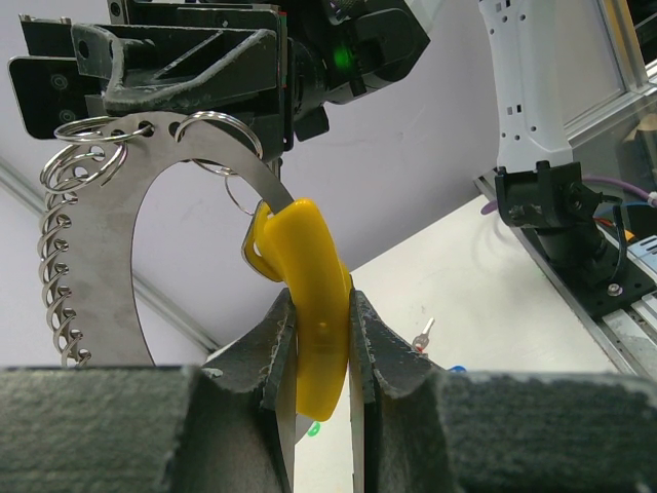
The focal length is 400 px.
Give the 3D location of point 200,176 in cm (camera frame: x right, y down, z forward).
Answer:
(-24.4, -14.2, 76.5)

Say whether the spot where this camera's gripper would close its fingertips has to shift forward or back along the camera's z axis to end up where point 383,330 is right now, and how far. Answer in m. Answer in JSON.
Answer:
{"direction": "back", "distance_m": 0.047}

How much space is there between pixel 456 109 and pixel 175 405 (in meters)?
0.758

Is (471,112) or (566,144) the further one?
(471,112)

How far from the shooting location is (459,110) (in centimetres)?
70.6

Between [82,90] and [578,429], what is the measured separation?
10.38 inches

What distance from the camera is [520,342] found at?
0.464 m

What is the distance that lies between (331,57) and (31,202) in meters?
0.790

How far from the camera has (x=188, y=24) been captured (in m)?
0.179

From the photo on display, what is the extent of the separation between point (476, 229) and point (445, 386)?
67.0 centimetres

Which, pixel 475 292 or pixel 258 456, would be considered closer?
pixel 258 456

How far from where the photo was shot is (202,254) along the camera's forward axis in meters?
0.865

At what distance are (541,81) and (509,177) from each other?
3.94 inches

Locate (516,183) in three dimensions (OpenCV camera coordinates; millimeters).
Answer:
(207, -74, 440)

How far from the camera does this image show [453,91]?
69.0cm

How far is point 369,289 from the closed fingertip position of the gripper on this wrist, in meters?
0.592

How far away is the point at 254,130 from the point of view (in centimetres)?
15.5

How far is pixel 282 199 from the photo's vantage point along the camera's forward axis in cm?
13.3

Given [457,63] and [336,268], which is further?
[457,63]

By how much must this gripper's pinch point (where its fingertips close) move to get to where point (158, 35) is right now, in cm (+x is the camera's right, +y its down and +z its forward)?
(-7.4, -11.1, 2.2)

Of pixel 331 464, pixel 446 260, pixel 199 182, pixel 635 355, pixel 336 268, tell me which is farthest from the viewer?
pixel 199 182

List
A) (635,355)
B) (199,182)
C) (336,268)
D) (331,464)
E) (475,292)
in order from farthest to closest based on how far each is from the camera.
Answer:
(199,182) → (475,292) → (331,464) → (635,355) → (336,268)

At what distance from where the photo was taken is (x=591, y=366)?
1.298 ft

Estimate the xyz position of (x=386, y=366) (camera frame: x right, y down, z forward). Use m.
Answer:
(0.011, 0.023, 0.080)

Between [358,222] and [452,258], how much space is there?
0.232 m

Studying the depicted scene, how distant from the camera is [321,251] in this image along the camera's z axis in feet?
0.394

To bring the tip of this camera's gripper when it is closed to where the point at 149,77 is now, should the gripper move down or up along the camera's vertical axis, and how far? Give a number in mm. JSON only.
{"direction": "up", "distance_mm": 82}
